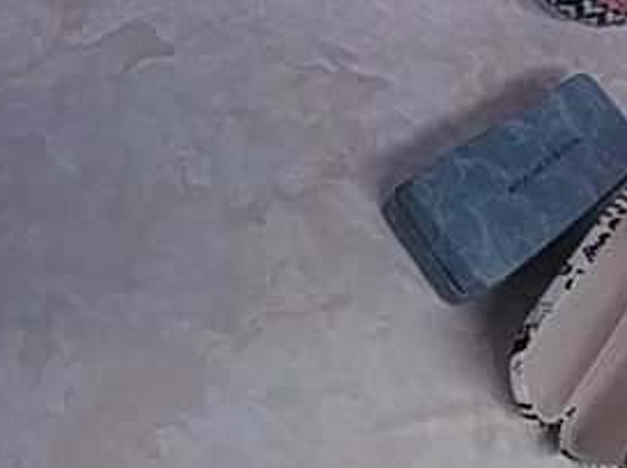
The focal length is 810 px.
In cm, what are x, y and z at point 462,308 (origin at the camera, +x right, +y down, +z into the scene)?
(7.4, 3.8, 40.2)

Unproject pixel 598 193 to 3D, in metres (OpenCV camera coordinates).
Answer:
(0.153, -0.019, 0.419)

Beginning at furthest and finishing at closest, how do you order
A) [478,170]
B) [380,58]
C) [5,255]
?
[380,58] > [478,170] > [5,255]

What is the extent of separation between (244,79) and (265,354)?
0.482 feet

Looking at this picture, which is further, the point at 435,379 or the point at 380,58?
the point at 380,58

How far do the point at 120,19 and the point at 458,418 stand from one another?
0.866 ft

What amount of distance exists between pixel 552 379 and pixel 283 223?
152mm

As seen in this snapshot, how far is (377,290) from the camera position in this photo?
1.283 ft

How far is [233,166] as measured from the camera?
0.393 m

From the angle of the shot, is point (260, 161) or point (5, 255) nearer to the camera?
point (5, 255)

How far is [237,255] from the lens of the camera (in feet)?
1.225

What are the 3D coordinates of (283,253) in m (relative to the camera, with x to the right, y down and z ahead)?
(-0.014, 0.009, 0.382)

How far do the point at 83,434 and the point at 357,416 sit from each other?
0.120m

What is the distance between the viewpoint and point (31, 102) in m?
0.369

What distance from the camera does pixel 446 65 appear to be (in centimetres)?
46.9

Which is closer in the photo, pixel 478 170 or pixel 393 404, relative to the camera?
pixel 393 404

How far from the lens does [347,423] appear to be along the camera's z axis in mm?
358

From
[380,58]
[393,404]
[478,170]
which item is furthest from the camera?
[380,58]

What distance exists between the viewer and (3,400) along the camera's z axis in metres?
0.311

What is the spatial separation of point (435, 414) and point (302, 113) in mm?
167

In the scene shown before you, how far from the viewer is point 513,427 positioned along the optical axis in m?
0.383

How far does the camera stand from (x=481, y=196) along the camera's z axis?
0.391 meters

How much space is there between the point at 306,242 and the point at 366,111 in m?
0.090
